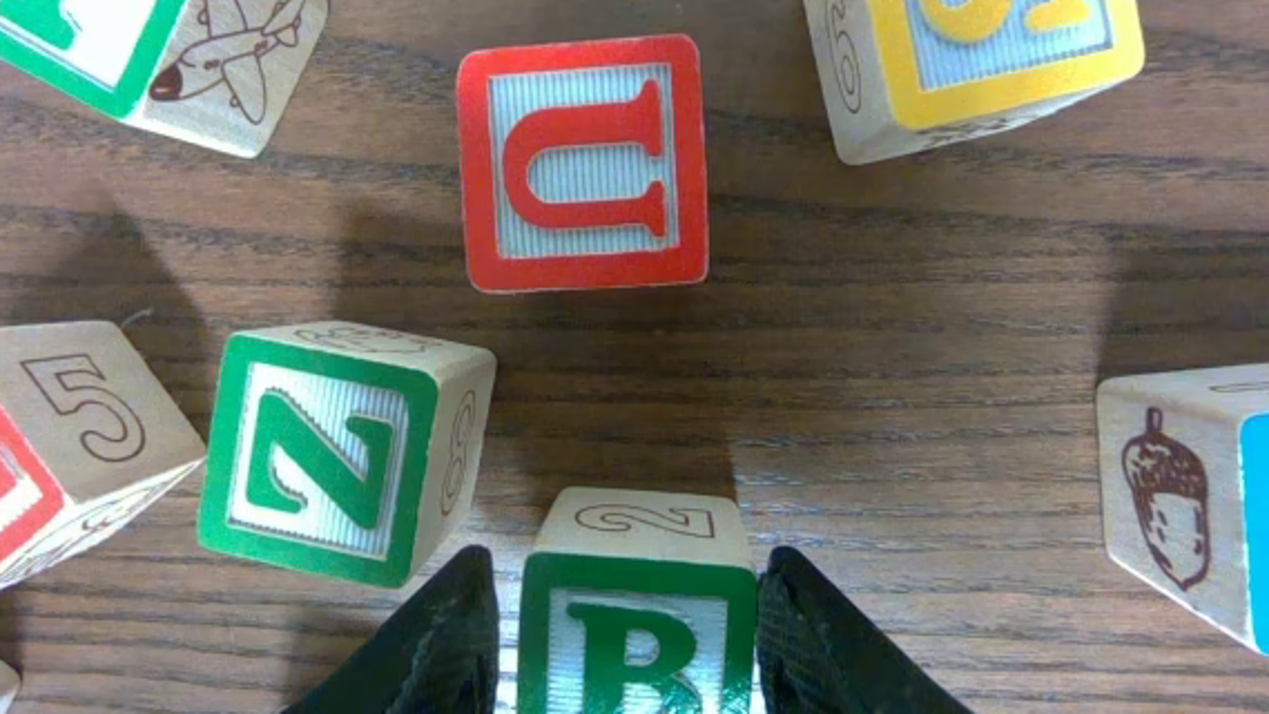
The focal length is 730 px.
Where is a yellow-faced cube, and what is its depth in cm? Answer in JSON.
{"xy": [977, 30], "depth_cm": 8.5}
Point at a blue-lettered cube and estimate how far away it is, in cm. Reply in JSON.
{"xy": [1209, 431], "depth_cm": 9.0}
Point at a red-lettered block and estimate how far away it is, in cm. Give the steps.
Location: (580, 110)
Edges: (577, 43), (590, 286)
Apparent span = sqrt((590 - 577)**2 + (286 - 43)**2) = 243 px
Actual span ~ 3.0 cm
Depth = focal length * actual span / apparent span = 730 * 3.0 / 243 = 9.0 cm
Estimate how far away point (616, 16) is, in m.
0.117
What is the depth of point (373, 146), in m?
0.121
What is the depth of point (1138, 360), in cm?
11.5
